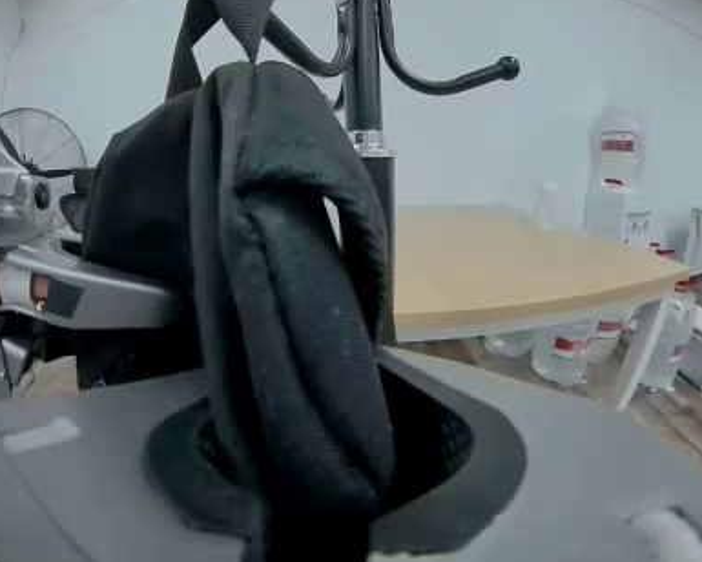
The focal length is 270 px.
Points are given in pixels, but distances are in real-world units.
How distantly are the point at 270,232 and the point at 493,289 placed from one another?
0.491 metres

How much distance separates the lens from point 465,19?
0.903 m

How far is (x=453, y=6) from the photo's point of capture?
0.875 m

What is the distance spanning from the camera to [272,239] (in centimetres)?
6.5

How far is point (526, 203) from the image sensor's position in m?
1.297

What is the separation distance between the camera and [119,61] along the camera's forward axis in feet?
3.039

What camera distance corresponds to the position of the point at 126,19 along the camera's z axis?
32.06 inches

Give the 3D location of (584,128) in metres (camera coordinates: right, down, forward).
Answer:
(1.334, -0.767, 1.114)

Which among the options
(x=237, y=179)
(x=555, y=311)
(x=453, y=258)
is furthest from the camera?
(x=453, y=258)

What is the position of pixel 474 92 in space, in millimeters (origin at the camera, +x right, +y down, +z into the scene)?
(624, -883, 1063)

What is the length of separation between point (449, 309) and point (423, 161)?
1.021m

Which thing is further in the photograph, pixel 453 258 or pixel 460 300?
pixel 453 258

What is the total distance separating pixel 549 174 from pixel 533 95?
0.430m

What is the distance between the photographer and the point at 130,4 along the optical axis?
30.46 inches

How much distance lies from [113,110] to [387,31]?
179.4 cm

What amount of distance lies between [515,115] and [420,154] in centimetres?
55.5

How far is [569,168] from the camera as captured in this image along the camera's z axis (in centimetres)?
121.2

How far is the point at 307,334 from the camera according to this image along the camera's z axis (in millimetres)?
68

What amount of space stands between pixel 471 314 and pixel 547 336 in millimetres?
1123

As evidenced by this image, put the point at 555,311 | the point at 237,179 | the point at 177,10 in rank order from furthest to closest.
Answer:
the point at 177,10 → the point at 555,311 → the point at 237,179

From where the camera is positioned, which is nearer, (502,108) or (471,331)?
(471,331)

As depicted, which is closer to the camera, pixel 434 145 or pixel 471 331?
pixel 471 331

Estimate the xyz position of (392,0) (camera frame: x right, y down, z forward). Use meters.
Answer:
(0.222, -1.306, 0.875)
